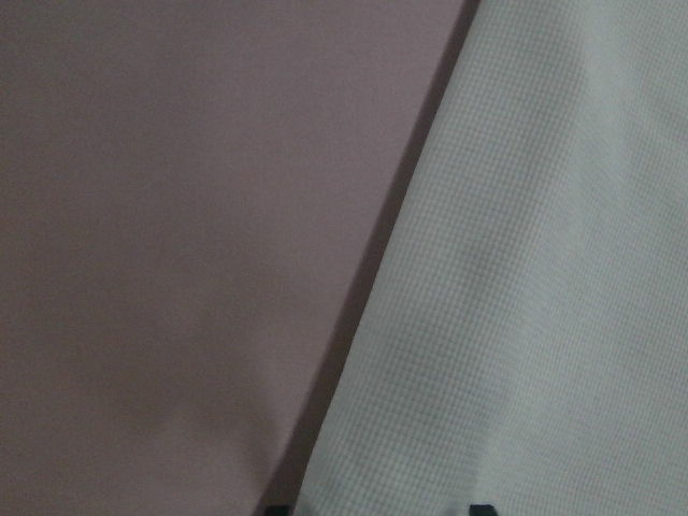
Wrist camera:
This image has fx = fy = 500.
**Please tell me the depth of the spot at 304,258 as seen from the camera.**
about 16.8cm

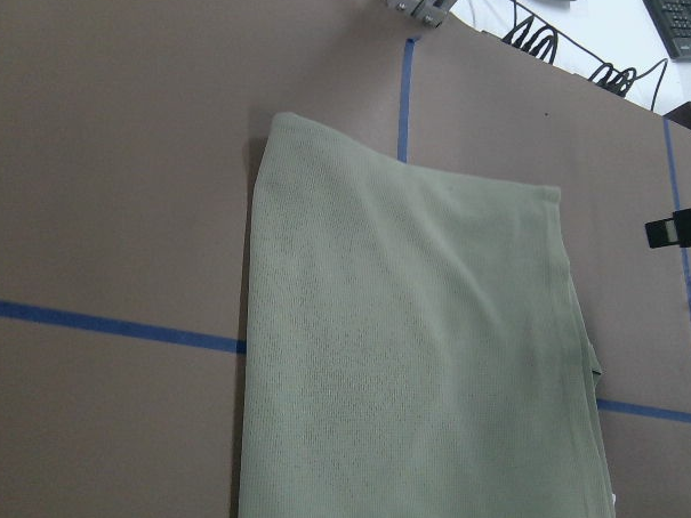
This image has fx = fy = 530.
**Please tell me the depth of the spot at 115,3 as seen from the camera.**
about 33.8cm

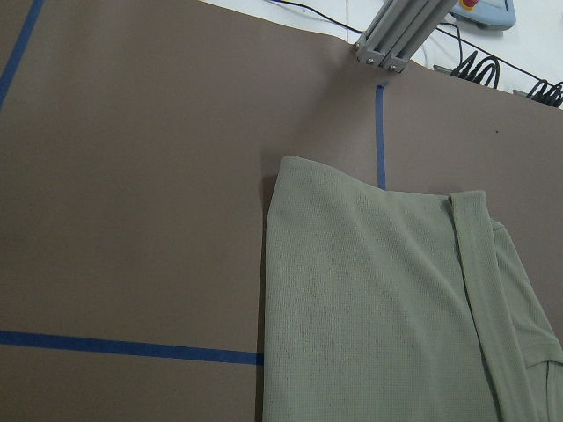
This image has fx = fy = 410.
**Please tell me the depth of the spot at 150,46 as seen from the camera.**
about 44.5cm

